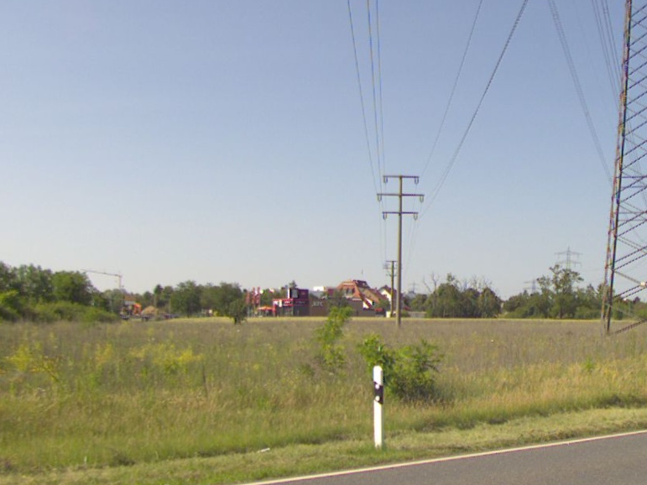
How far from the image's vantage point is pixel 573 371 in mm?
22476

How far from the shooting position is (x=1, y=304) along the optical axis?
7562cm

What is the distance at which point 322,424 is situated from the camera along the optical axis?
13.0m

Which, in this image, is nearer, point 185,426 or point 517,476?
point 517,476

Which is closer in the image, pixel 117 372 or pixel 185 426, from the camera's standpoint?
pixel 185 426

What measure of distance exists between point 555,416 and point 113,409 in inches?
308

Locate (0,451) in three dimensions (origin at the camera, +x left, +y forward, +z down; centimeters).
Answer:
(380, 1013, 239)

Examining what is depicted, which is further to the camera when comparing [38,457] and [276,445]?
[276,445]

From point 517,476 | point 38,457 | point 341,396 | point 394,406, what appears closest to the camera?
point 517,476

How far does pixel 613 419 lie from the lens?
553 inches

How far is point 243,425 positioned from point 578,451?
17.6 feet

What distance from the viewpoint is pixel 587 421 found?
13945mm

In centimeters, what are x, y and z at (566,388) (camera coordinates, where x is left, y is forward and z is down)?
(-518, 1715, 296)

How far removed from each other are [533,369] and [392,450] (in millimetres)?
12482

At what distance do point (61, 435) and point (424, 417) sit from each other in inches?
223

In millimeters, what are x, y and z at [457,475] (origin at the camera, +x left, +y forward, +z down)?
(-1492, 8949, 2476)

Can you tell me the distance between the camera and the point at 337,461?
9.89 m

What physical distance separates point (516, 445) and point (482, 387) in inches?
281

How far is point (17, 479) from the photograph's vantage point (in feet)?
29.4

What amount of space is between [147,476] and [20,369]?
14.3 meters

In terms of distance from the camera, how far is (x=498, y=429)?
13.6 m

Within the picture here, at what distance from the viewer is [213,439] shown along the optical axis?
38.3ft

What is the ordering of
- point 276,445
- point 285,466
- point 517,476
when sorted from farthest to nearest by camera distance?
1. point 276,445
2. point 285,466
3. point 517,476
